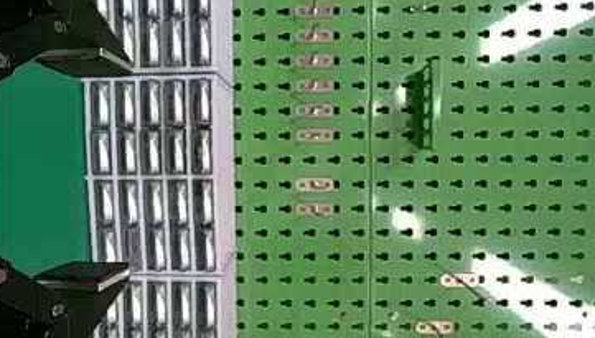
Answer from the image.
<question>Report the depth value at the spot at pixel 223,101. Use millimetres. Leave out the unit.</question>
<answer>617</answer>
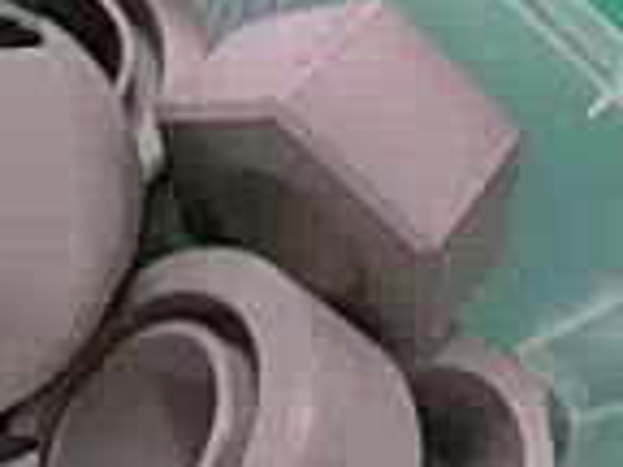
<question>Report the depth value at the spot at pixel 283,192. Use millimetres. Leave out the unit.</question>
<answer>233</answer>
